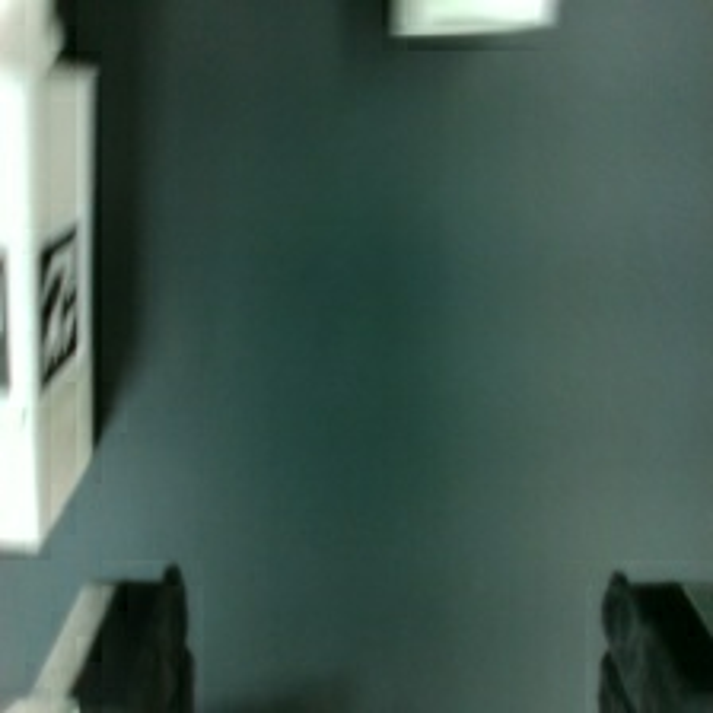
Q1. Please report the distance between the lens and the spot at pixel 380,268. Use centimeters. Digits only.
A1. 15.1

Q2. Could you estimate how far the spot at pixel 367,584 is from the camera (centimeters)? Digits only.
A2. 16.8

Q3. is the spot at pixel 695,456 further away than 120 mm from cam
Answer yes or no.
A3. Yes.

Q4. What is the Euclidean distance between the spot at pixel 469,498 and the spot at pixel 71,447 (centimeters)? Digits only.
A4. 12.0

